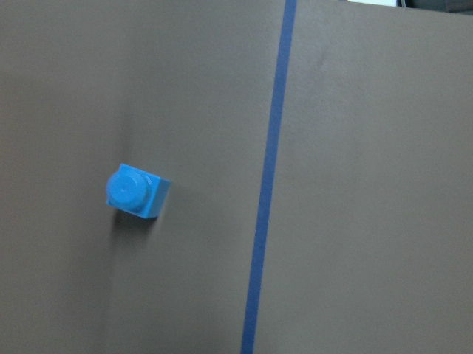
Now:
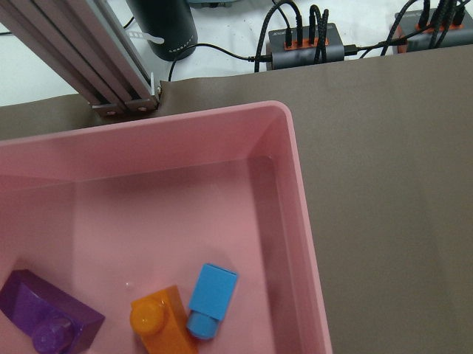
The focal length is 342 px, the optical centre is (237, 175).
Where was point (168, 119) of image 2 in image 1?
out of view
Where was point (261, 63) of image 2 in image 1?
out of view
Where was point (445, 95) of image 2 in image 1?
[197, 43]
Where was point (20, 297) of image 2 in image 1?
out of view
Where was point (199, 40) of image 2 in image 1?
out of view
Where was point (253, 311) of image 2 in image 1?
out of view
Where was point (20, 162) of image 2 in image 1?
out of view
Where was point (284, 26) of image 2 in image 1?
out of view
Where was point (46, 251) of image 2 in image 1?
out of view
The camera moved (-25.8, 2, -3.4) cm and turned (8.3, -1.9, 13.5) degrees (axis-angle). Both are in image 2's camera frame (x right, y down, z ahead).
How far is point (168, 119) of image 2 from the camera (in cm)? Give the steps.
Match in image 1: out of view, so can't triangulate
Estimated depth ≈ 25.2 cm
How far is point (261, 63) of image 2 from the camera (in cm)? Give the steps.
Match in image 1: out of view, so can't triangulate
Estimated depth ≈ 48.8 cm
